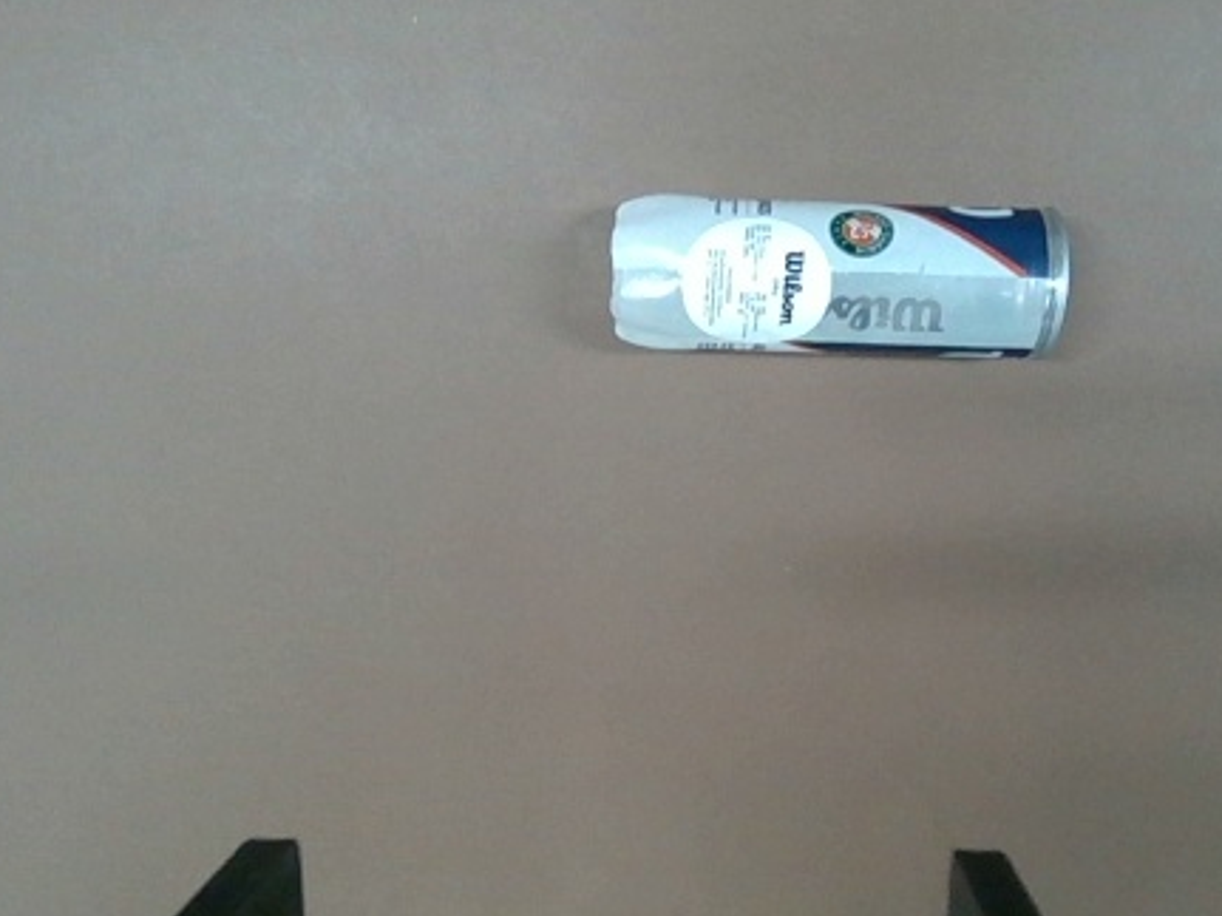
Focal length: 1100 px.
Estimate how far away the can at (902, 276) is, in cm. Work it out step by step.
Actual span ~ 21.3 cm
Edge pixels: (613, 271), (1066, 280)
Span in the image = sqrt((1066 - 613)**2 + (280 - 271)**2) = 453 px
Distance from the camera = focal length * actual span / span in the image = 1100 * 21.3 / 453 = 51.7 cm
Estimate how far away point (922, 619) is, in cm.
62.9
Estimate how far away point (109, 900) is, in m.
0.678
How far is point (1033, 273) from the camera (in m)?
0.514
